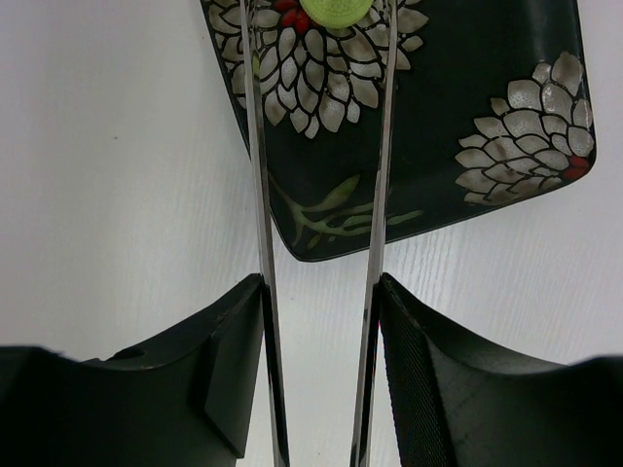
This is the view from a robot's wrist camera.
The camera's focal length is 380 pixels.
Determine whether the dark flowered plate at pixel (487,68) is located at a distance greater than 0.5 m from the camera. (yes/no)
No.

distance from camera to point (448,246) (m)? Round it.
0.25 m.

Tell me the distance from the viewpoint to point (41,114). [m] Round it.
0.22 m.

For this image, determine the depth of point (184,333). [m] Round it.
0.09 m.

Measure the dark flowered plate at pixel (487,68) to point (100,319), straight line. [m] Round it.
0.29 m.

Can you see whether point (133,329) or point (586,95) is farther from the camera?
Point (133,329).

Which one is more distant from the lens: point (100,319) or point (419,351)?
Point (100,319).

